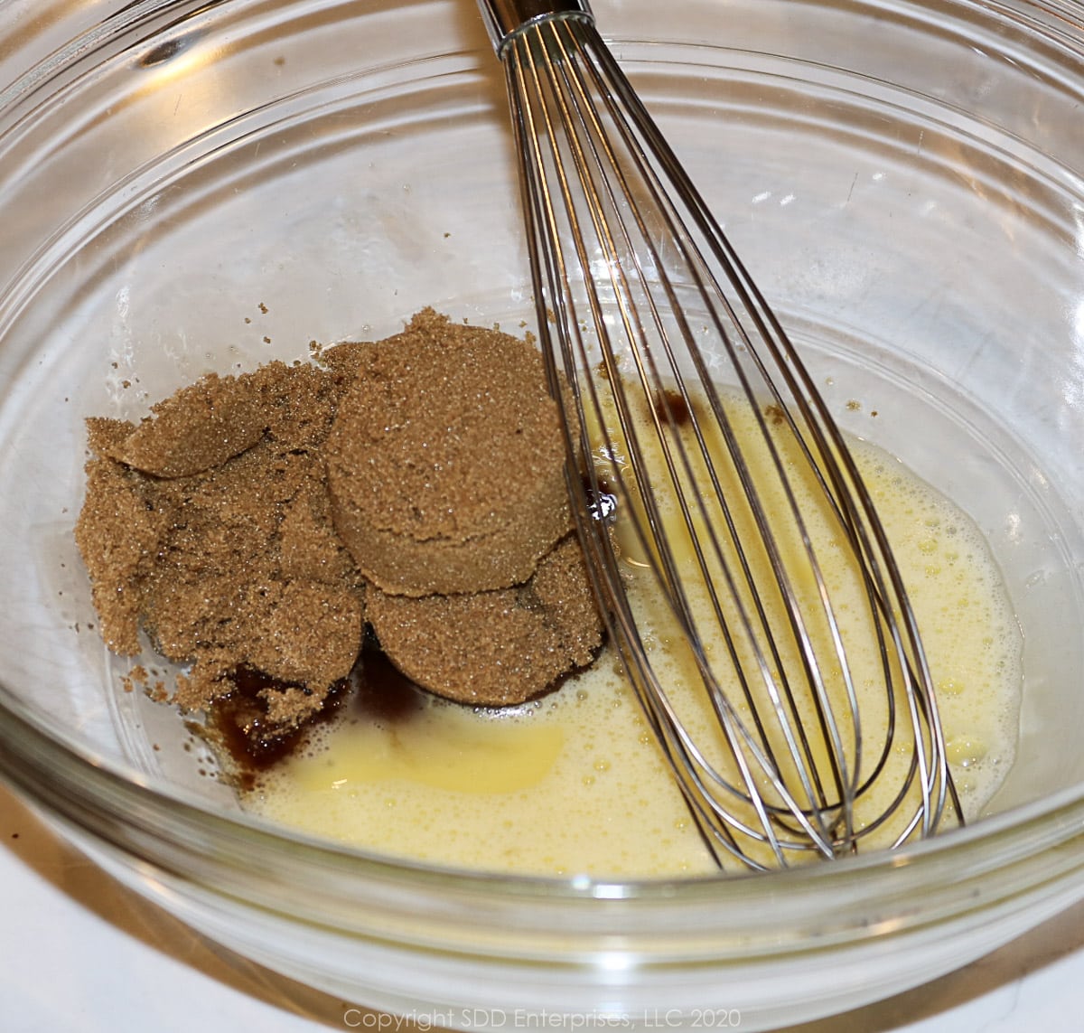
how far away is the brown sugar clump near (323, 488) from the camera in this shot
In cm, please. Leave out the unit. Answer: 38.1
